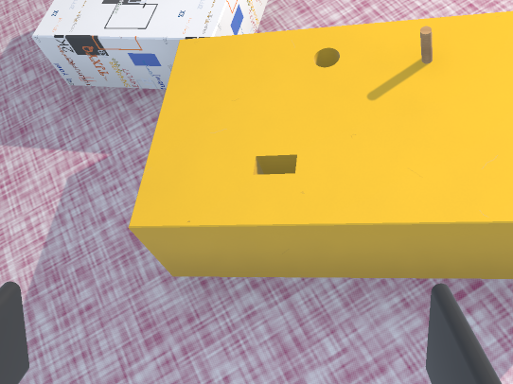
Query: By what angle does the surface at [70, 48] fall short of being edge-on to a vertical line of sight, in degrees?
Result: 0°
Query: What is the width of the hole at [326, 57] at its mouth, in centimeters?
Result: 1.2 centimeters
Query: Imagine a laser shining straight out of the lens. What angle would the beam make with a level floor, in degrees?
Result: 55°
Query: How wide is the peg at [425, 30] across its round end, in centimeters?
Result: 0.5 centimeters
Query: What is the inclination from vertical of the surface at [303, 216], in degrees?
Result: 90°
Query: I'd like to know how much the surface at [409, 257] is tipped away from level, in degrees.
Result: 90°
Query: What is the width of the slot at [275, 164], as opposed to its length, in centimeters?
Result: 1.0 centimeters
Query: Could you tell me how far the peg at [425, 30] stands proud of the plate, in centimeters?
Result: 1.8 centimeters
